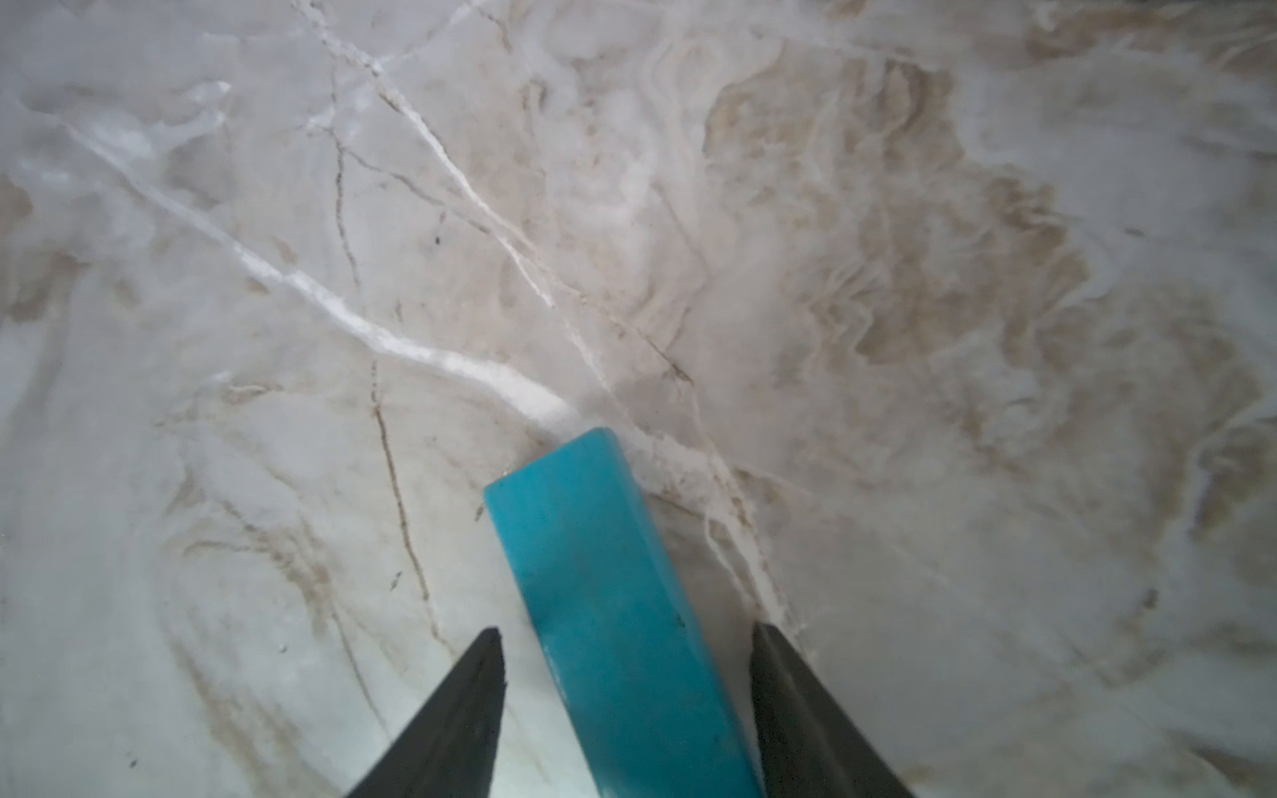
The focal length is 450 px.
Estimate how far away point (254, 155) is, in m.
0.127
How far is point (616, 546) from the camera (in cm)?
8.7
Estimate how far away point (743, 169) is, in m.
0.106
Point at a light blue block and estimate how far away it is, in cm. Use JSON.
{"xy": [622, 644], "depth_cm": 8.4}
